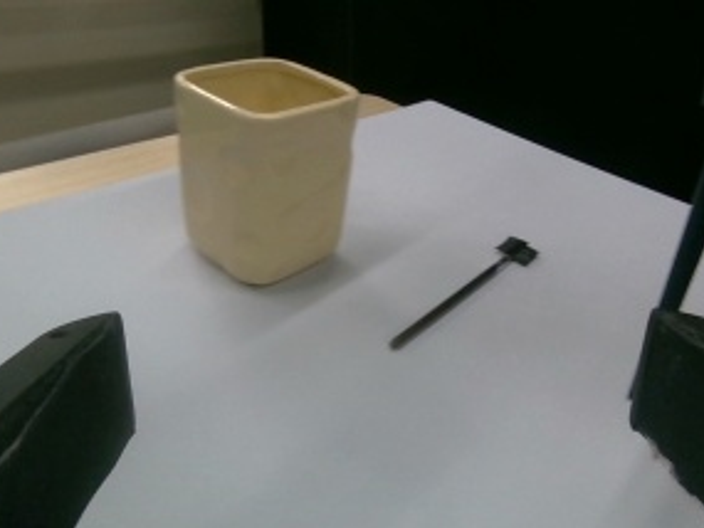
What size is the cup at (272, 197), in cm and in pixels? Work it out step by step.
Physical span ≈ 13.7 cm
Edge pixels: (264, 58), (278, 279)
Apparent span = sqrt((278 - 264)^2 + (279 - 58)^2) = 221 px
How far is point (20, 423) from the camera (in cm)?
6.2
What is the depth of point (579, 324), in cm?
33.4
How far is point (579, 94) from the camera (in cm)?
87.2
